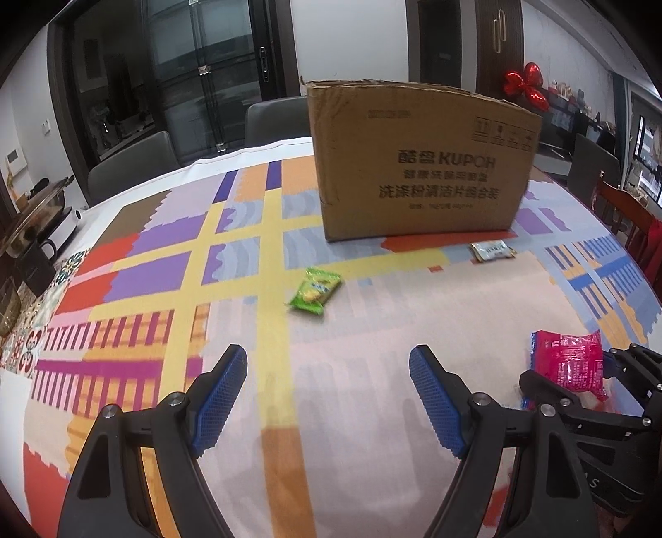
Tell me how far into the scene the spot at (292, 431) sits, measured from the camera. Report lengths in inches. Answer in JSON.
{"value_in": 5.4}
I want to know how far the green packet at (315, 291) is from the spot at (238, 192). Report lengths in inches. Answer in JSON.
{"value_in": 10.5}
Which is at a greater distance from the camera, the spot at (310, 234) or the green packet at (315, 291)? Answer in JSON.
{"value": "spot at (310, 234)"}
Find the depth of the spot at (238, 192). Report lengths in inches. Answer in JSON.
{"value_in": 14.6}
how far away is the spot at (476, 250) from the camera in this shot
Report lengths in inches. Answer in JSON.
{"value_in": 9.0}
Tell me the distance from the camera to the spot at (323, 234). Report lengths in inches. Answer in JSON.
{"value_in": 10.6}
